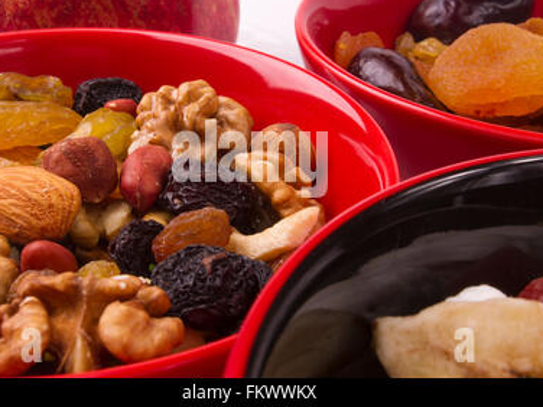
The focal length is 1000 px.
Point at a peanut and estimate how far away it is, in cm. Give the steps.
Location: (145, 175)
Edges: (133, 207), (156, 146)
Size in pixels = √((156 - 133)² + (207 - 146)²) = 65 px
Physical size ≈ 1.5 cm
Distance = focal length × physical size / size in pixels = 1000 × 1.5 / 65 = 23.1 cm
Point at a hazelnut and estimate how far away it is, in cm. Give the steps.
Location: (84, 166)
Edges: (52, 146), (116, 186)
Size in pixels = √((116 - 52)² + (186 - 146)²) = 75 px
Physical size ≈ 1.7 cm
Distance = focal length × physical size / size in pixels = 1000 × 1.7 / 75 = 22.7 cm
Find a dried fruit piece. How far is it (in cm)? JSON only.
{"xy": [497, 72], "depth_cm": 24.6}
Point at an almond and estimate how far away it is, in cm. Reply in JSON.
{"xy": [25, 202], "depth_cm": 21.0}
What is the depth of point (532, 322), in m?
0.16
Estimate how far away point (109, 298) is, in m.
0.18
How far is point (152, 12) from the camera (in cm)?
28.8
